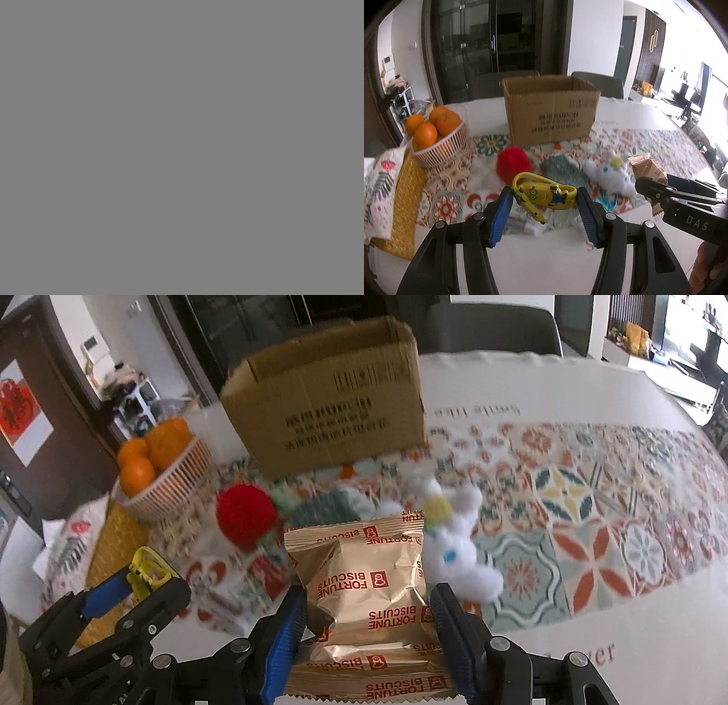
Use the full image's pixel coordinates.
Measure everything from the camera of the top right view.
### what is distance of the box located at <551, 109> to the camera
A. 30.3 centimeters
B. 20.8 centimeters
A.

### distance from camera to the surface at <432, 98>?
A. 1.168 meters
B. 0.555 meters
A.

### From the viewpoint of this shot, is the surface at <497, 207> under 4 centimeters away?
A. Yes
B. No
B.

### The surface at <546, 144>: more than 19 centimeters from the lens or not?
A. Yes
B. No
A.

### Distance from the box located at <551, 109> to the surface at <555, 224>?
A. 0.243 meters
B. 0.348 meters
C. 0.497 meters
A.

